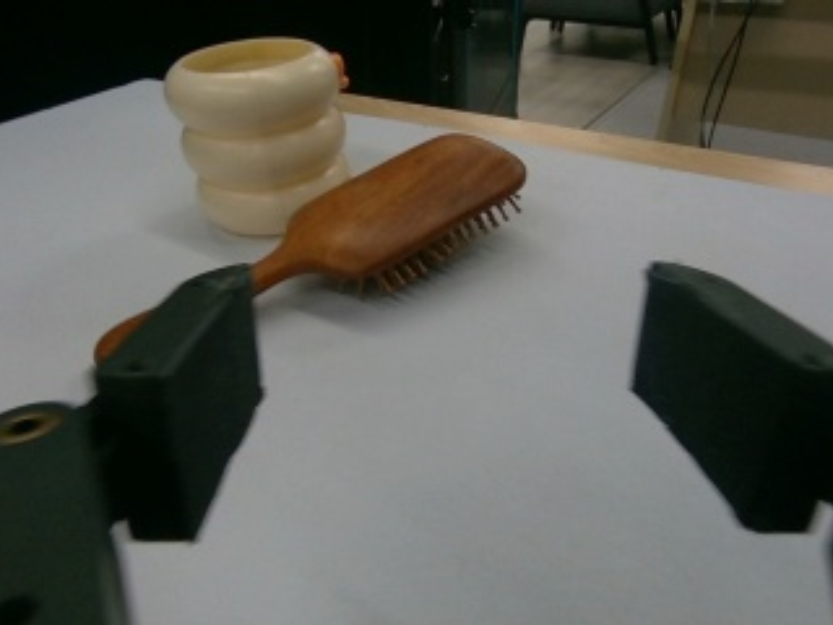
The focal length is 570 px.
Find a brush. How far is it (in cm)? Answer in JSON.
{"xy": [376, 230], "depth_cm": 28.3}
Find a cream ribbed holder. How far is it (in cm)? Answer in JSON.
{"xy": [253, 87], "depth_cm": 30.3}
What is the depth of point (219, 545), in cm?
19.5
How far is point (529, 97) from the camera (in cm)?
279.4
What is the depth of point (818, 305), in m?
0.274
